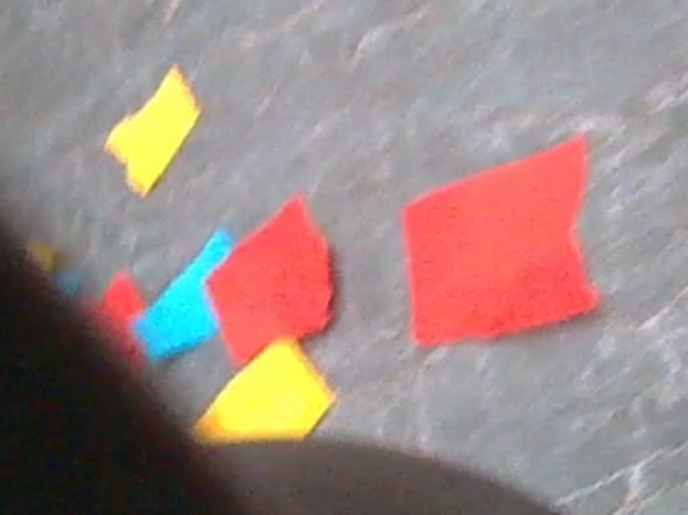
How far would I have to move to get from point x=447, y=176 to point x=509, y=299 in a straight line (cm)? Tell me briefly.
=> The straight-line distance between point x=447, y=176 and point x=509, y=299 is 5.9 cm.
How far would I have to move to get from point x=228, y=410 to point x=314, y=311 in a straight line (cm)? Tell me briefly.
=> The straight-line distance between point x=228, y=410 and point x=314, y=311 is 4.9 cm.
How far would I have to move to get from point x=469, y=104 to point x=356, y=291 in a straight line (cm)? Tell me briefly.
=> The straight-line distance between point x=469, y=104 and point x=356, y=291 is 8.0 cm.
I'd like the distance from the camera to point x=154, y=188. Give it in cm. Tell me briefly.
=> The estimated depth of point x=154, y=188 from the camera is 43.8 cm.
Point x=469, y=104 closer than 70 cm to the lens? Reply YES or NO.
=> YES
